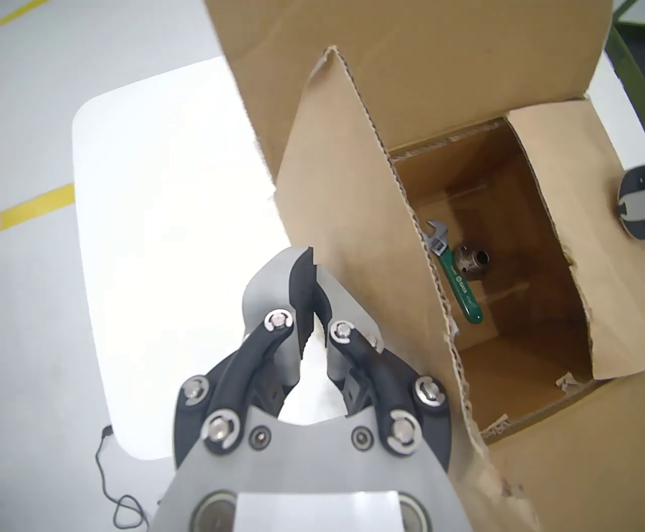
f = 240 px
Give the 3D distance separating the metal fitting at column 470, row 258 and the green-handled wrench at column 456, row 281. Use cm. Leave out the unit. 3.6
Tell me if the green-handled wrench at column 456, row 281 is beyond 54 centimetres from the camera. Nope
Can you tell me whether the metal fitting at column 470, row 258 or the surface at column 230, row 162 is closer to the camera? metal fitting at column 470, row 258
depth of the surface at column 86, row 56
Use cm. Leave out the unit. 110.2
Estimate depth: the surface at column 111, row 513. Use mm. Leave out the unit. 872
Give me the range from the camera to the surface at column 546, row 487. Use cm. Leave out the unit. 14.6
